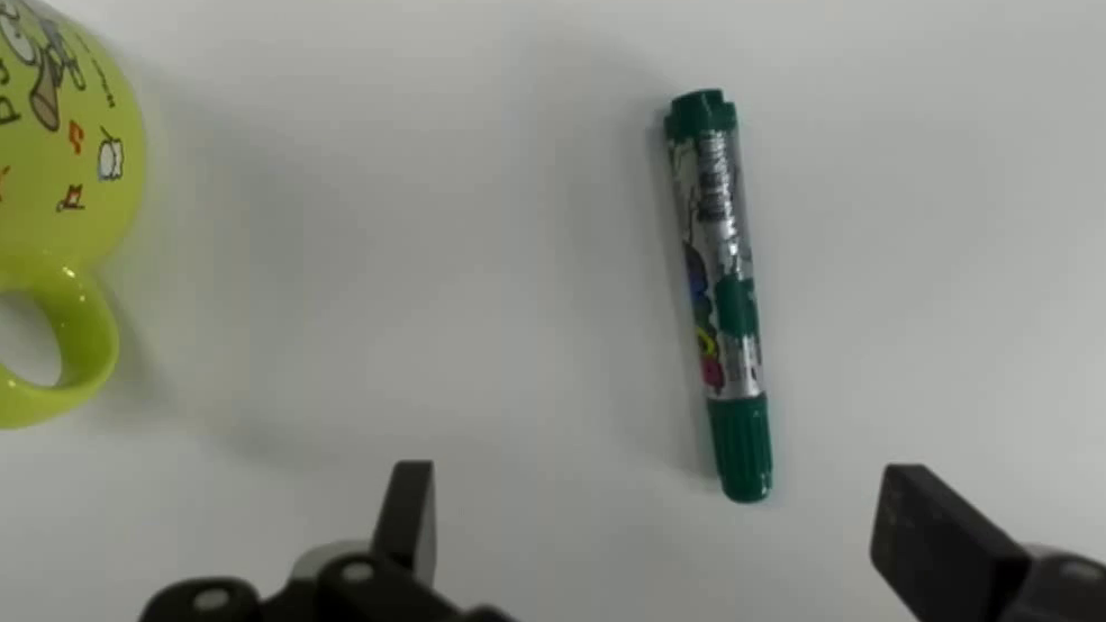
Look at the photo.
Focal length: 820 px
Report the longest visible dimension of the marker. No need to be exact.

about 5 inches

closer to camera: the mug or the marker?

the mug

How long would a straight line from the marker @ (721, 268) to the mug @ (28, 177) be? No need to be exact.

about 7 inches

